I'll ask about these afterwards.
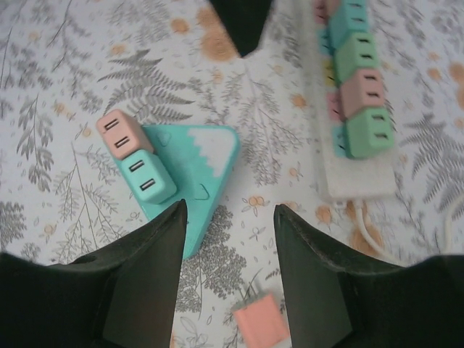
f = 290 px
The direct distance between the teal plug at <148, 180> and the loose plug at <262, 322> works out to seventeen centimetres.
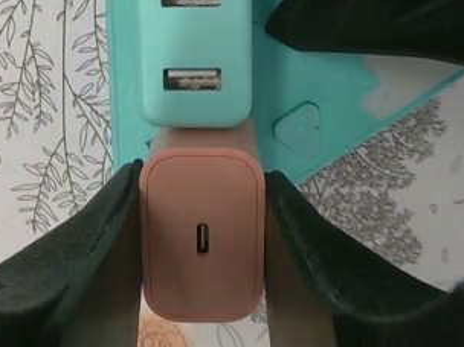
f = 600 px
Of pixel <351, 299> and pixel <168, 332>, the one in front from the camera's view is pixel <351, 299>.
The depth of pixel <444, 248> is twenty-five centimetres.
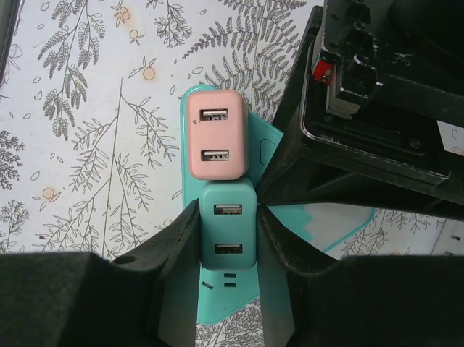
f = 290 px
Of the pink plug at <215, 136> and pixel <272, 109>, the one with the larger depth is pixel <272, 109>.
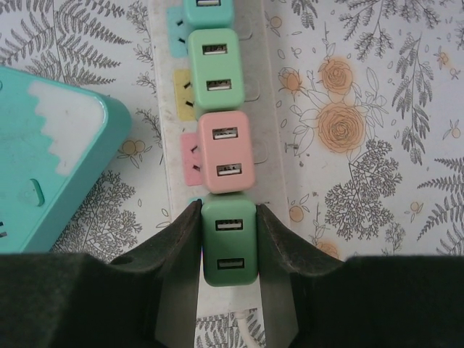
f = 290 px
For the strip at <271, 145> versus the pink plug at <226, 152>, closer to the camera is the pink plug.
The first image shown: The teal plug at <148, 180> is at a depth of twenty-three centimetres.
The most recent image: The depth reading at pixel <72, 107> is sixteen centimetres.
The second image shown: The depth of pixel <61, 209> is twenty-one centimetres.
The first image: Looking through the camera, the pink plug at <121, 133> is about twenty-three centimetres away.
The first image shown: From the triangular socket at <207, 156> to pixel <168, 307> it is eighteen centimetres.
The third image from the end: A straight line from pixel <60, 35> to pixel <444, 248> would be seventeen centimetres long.
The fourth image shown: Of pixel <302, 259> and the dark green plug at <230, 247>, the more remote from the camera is the dark green plug at <230, 247>.
